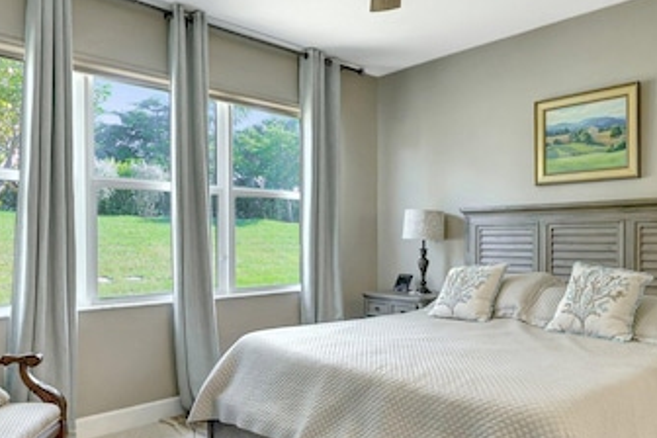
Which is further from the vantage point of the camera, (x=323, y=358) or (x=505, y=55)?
(x=505, y=55)

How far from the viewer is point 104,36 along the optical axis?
3656 millimetres

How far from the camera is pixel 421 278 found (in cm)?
429

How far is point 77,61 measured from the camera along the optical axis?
3.55m

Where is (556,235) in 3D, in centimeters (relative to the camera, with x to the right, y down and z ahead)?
(157, 11, 334)

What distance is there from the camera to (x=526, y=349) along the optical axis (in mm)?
2142

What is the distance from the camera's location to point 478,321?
292 centimetres

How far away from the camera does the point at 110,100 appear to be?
3760 millimetres

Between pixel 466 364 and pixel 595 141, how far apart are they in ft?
6.92

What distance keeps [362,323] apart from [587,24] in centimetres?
248

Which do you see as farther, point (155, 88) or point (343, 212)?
point (343, 212)

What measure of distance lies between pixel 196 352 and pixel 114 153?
4.65ft

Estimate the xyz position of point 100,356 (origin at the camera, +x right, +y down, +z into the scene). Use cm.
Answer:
(-137, 88, 355)

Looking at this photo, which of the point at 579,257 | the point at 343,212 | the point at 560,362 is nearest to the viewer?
the point at 560,362

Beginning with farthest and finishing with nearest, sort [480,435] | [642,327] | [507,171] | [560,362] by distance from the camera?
[507,171]
[642,327]
[560,362]
[480,435]

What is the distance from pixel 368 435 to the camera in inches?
69.7

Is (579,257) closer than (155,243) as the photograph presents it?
Yes

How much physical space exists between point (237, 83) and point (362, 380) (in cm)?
286

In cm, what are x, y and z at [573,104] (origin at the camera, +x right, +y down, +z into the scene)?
(168, -78, 335)

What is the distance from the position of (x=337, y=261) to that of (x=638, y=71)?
105 inches

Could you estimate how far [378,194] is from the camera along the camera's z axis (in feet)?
16.2

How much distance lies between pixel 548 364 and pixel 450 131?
2765 millimetres

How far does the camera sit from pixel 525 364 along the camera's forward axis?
6.06 ft
